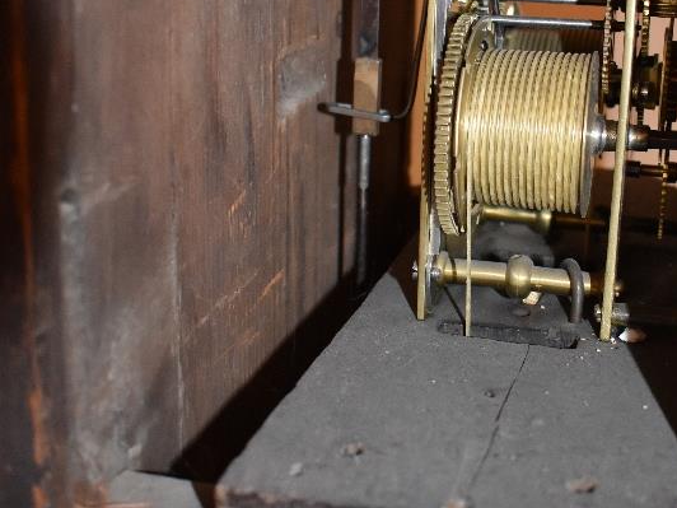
the toothed gear at (x=448, y=125) vs point (x=48, y=209) closest ... point (x=48, y=209)
the toothed gear at (x=448, y=125) / the wooden plank at (x=468, y=456) distance ... 102 millimetres
range point (x=149, y=227) to point (x=48, y=209) ... 41 millimetres
point-to-point distance point (x=51, y=381)–point (x=554, y=148) ... 159 millimetres
point (x=51, y=381) distance from viewpoint ... 359 millimetres
